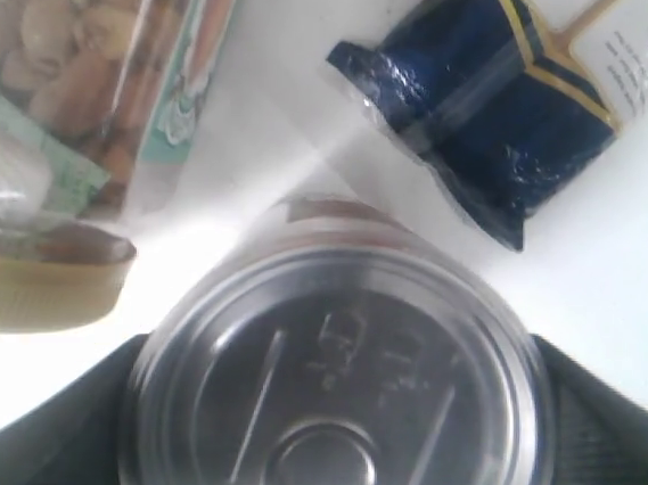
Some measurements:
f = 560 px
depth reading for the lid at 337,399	82 mm
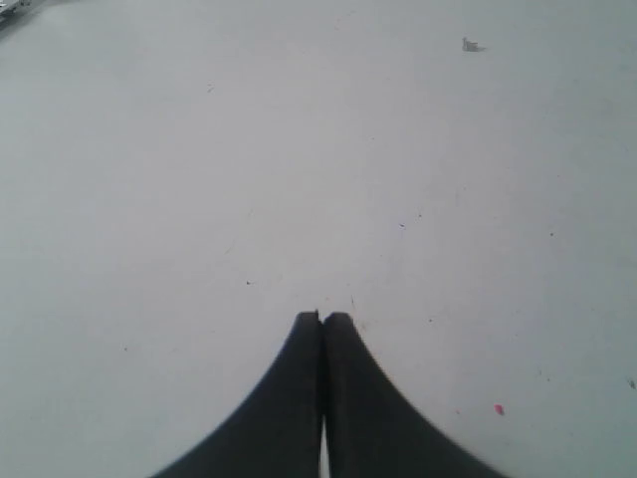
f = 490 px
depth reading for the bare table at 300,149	400 mm
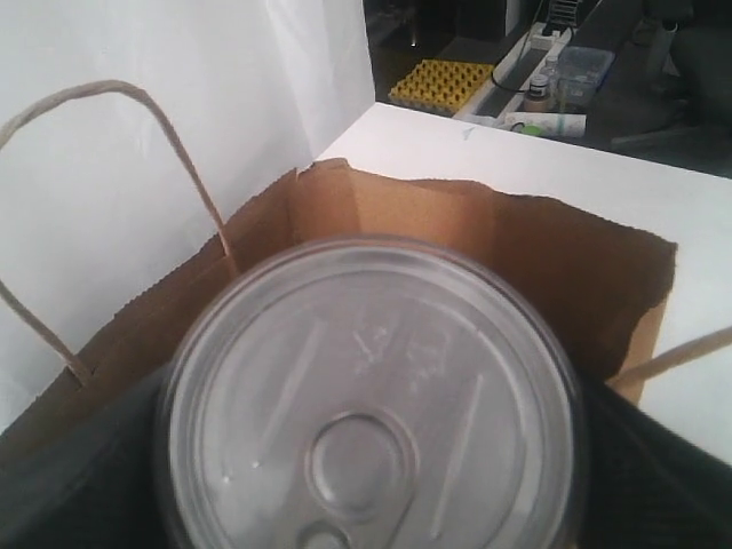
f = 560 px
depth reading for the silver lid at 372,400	94 mm
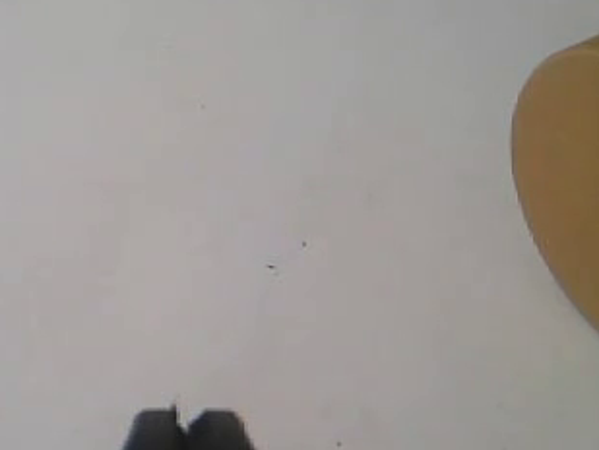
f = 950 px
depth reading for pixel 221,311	306 mm
